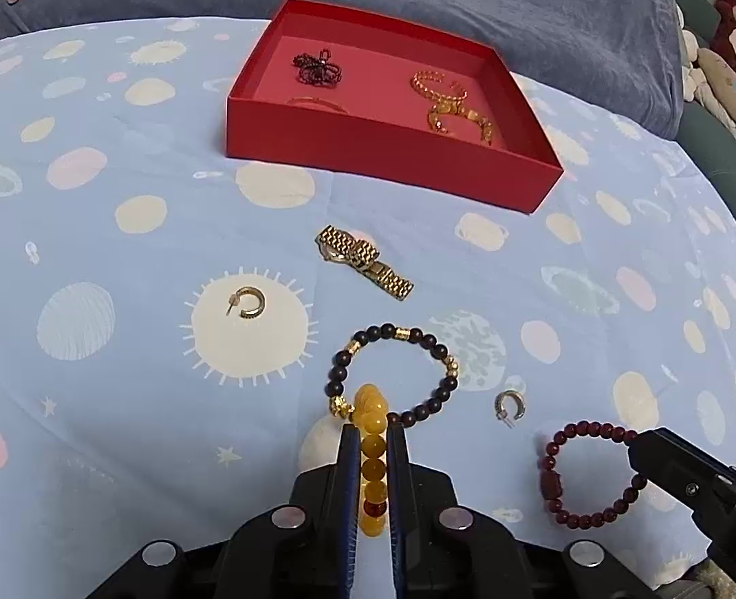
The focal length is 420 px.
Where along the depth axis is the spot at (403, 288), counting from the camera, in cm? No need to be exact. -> 24 cm
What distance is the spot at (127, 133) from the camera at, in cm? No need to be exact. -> 27 cm
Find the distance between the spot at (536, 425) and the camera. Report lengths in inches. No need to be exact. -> 9 in
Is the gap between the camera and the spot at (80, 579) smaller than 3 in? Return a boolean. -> false
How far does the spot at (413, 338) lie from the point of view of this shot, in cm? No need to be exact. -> 23 cm
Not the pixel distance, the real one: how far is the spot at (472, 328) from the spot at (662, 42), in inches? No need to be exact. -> 59 in
